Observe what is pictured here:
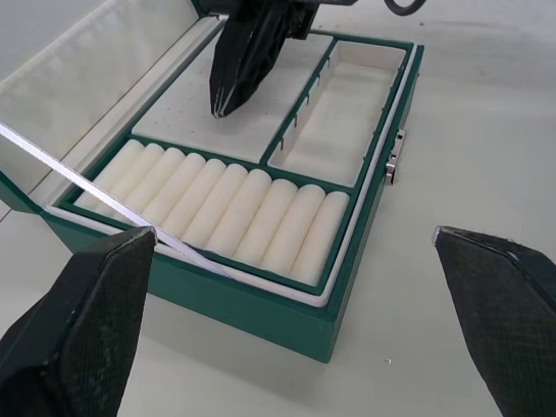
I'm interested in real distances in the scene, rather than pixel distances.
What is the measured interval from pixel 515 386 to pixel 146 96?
26.6 cm

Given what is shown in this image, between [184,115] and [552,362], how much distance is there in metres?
0.237

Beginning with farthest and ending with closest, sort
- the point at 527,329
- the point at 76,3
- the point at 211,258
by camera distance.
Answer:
the point at 76,3, the point at 211,258, the point at 527,329

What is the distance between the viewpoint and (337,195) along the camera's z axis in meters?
0.212

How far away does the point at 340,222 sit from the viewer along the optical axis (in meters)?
0.200

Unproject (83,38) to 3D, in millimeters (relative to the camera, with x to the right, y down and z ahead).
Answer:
(-126, -110, 251)

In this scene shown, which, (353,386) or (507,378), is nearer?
(507,378)

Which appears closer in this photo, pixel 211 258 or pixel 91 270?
pixel 91 270

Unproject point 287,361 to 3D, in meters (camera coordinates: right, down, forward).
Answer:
(0.005, 0.082, 0.217)

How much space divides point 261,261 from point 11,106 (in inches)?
6.47

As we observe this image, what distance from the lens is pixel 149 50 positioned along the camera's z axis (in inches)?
11.88

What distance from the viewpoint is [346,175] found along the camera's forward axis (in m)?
0.233

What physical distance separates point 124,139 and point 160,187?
2.07 inches

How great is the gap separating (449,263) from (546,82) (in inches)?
12.98

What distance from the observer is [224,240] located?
19.9 centimetres

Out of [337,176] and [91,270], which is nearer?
[91,270]

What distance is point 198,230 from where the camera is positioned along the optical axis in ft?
0.667

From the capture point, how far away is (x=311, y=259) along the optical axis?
0.625ft

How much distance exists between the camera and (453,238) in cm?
9.3

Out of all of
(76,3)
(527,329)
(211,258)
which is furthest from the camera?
(76,3)

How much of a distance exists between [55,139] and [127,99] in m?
0.063

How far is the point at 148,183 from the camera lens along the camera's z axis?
0.740 ft

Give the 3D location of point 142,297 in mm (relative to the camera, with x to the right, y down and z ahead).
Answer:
(-30, 20, 88)
